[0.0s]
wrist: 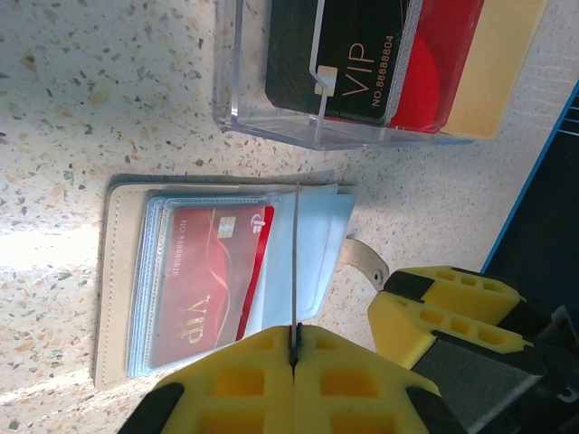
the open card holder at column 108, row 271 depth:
15 cm.
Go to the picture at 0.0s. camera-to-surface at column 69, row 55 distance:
11 cm.
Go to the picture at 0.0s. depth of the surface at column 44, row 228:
13 cm.
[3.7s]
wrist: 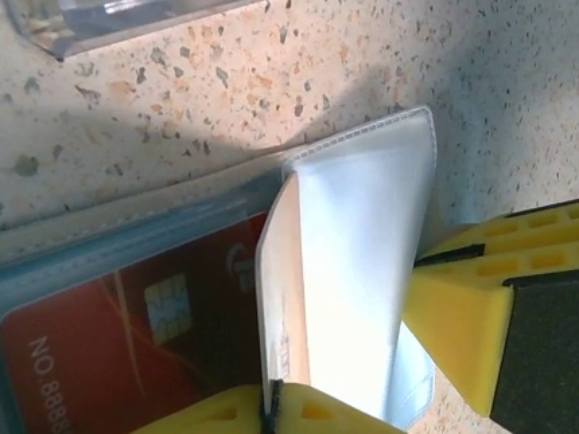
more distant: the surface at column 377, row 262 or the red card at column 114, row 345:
The surface at column 377, row 262.
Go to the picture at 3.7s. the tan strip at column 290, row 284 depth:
11 cm.
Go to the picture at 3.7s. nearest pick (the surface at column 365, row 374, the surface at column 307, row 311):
The surface at column 307, row 311.
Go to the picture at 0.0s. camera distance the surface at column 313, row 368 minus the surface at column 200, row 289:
-11 cm.
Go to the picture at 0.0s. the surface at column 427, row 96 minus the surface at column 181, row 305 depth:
-2 cm.
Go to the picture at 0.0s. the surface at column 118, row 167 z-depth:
13 cm.
